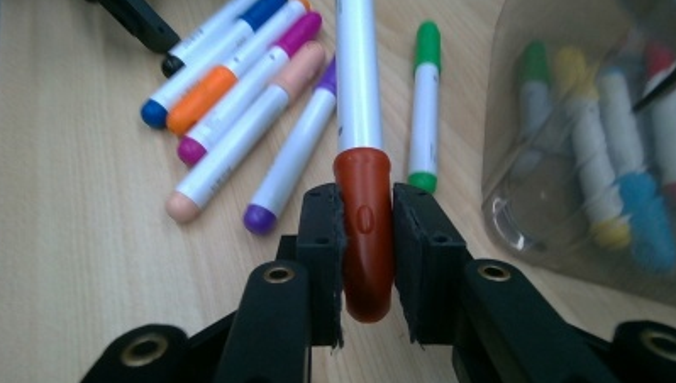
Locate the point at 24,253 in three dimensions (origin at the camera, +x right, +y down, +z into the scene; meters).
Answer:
(-0.140, 0.028, 0.162)

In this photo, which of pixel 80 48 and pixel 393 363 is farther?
pixel 80 48

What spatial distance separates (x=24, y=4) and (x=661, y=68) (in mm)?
344

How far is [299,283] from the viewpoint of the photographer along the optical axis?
6.6cm

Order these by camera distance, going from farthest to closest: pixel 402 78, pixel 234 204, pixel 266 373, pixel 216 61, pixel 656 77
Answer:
pixel 402 78
pixel 216 61
pixel 234 204
pixel 656 77
pixel 266 373

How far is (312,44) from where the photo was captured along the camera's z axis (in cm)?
22.5

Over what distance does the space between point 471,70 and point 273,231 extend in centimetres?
17.3

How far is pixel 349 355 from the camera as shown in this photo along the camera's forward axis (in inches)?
6.00

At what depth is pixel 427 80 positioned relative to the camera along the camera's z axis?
0.711 ft

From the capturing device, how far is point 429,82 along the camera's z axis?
0.709 ft

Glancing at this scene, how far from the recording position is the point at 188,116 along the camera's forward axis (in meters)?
0.19

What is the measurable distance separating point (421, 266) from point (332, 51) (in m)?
0.20

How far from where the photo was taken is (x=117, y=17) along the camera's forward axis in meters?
0.21

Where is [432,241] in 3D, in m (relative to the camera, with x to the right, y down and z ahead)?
(0.019, 0.010, 0.075)

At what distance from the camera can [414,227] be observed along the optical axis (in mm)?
83

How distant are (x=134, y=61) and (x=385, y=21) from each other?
0.565ft

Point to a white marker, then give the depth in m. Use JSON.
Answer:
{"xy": [363, 214], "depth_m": 0.099}

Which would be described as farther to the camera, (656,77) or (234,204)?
(234,204)
